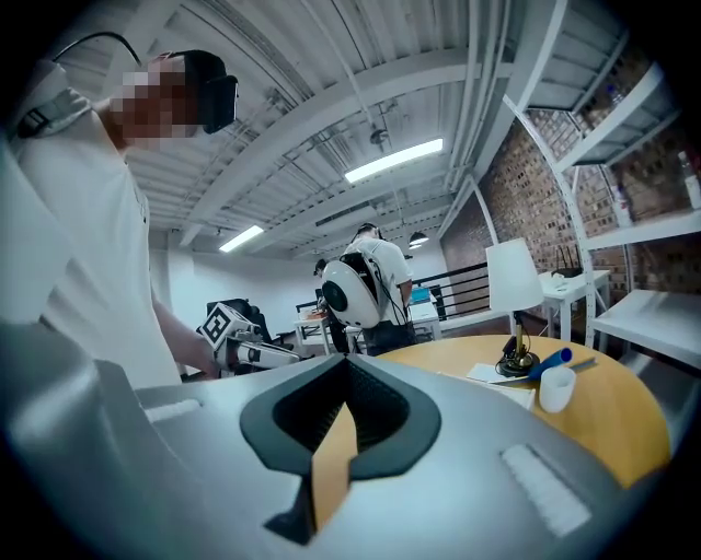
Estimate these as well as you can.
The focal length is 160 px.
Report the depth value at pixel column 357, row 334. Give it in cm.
Around 128.2 cm.
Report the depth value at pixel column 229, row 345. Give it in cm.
Around 23.3 cm.
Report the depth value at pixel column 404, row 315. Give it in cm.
Around 96.6 cm.
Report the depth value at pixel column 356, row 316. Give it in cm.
Around 81.3 cm.
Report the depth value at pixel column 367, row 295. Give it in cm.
Around 79.4 cm.
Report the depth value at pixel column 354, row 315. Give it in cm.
Around 81.2 cm.
